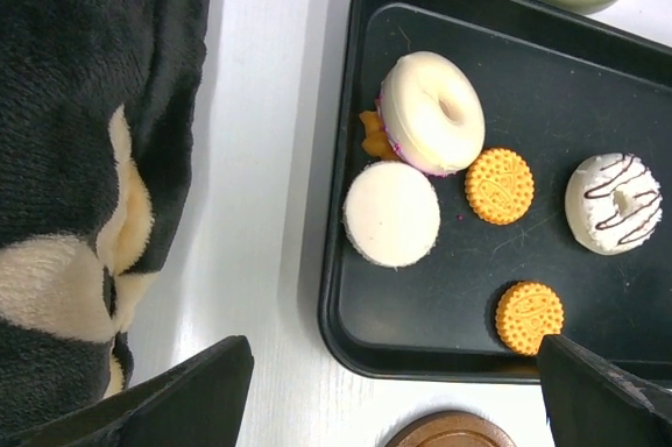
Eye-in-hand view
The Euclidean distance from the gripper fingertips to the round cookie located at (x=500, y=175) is 20.1 centimetres.
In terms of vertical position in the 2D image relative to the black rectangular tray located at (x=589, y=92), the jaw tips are further down.
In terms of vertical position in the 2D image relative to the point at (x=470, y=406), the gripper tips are further up.
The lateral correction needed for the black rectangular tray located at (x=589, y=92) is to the right.
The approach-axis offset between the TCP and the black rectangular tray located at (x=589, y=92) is 25.0 centimetres.
